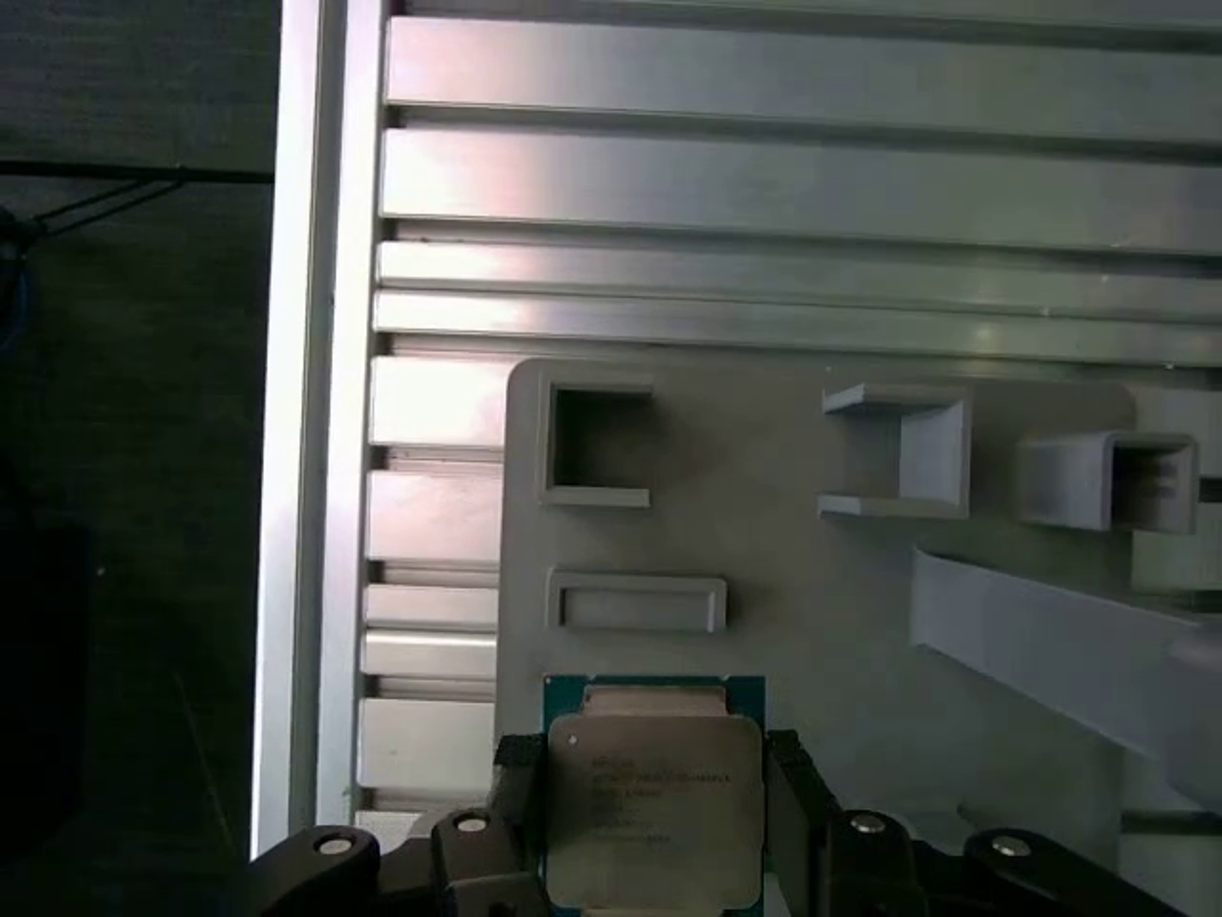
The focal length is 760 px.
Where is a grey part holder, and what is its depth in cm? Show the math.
Position in the image: (1110, 478)
Opposite edges: (1107, 530), (1110, 431)
Span in the image = √((1110 - 1107)² + (530 - 431)²) = 99 px
Actual span ≈ 2.9 cm
Distance = focal length × actual span / span in the image = 760 × 2.9 / 99 = 22.3 cm
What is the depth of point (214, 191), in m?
1.112
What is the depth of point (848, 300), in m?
0.266
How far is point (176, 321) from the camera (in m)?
1.109
